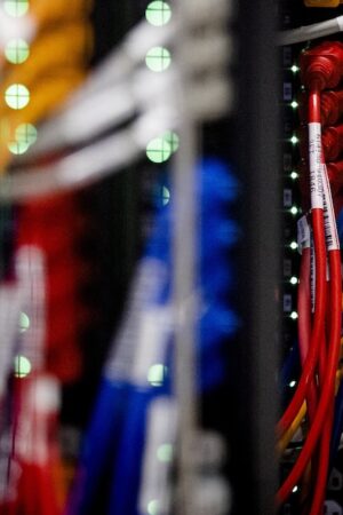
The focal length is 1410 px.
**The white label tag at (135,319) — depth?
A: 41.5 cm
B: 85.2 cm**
A: 41.5 cm

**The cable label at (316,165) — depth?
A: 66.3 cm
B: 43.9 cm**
A: 66.3 cm

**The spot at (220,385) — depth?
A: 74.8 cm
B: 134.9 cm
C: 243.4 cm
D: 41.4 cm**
D: 41.4 cm

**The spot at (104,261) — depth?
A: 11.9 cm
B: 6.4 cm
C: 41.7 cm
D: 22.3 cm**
C: 41.7 cm

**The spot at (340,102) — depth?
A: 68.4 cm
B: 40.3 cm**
A: 68.4 cm

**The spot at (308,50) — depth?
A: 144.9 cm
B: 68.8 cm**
B: 68.8 cm

